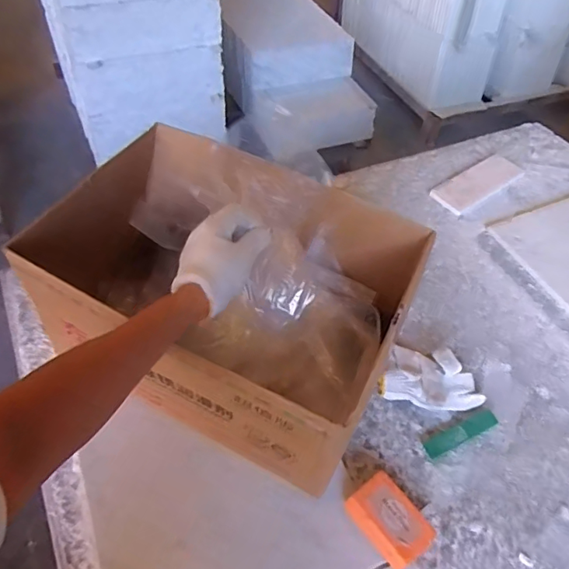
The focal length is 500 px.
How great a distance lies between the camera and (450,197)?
0.99m

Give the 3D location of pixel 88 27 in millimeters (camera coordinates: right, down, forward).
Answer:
(-572, -748, 1449)

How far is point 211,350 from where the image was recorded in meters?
0.65

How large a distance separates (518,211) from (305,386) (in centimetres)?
63.0

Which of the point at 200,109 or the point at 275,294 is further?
the point at 200,109

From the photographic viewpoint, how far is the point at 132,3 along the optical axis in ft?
4.77

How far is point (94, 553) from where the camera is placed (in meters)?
0.56

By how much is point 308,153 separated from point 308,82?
33.6cm

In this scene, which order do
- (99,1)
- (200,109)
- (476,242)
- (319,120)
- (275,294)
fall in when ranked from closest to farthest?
(275,294), (476,242), (99,1), (200,109), (319,120)

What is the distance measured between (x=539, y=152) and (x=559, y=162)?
47 mm

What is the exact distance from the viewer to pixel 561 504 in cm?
63.9

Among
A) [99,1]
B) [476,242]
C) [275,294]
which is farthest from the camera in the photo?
[99,1]

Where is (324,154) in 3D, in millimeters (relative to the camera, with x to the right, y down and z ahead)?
(172, -562, 2156)

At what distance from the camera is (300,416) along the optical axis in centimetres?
46.4

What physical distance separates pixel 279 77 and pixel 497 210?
1.49 metres

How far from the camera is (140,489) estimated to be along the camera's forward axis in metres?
0.60

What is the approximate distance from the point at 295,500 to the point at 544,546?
307 mm

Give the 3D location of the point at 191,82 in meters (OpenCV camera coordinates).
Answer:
(-0.319, -0.696, 1.713)

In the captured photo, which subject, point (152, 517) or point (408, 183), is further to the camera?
point (408, 183)

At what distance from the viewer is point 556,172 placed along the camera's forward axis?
108.1 cm

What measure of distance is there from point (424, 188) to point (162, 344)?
728 millimetres

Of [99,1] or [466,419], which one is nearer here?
[466,419]

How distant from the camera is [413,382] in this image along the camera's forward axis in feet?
2.33
